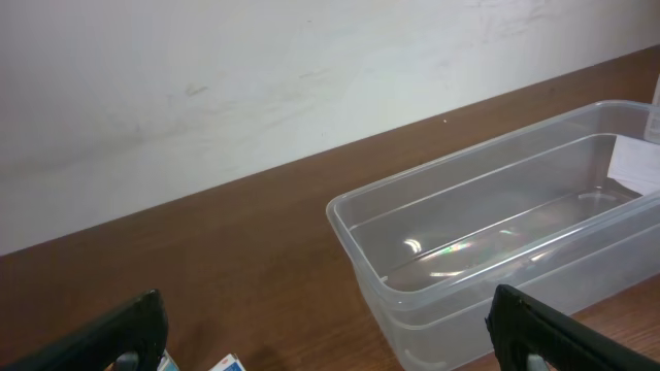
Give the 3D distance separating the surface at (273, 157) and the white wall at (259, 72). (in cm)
Measured in 3D, the distance from the surface at (273, 157) to the white wall at (259, 72) is 15.2cm.
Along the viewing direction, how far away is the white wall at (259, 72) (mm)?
In camera coordinates, the white wall at (259, 72) has a depth of 556mm.
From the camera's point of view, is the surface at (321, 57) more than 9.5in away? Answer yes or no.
yes
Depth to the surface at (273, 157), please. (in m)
The distance between the lens and the surface at (273, 157) is 0.624m.
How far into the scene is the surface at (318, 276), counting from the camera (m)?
From the viewpoint of this photo, the surface at (318, 276) is 0.357m away.
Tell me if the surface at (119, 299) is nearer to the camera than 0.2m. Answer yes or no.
no
